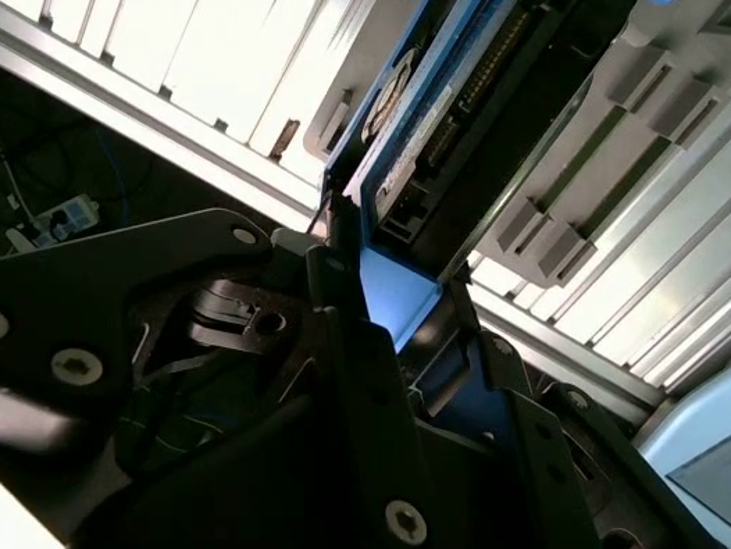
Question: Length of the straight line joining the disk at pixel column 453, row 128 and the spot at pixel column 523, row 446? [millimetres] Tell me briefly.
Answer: Straight line: 76mm.

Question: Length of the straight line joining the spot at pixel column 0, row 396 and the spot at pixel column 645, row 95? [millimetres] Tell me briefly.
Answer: Straight line: 349mm.

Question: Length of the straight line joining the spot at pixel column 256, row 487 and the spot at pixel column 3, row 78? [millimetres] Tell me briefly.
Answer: Straight line: 1371mm.

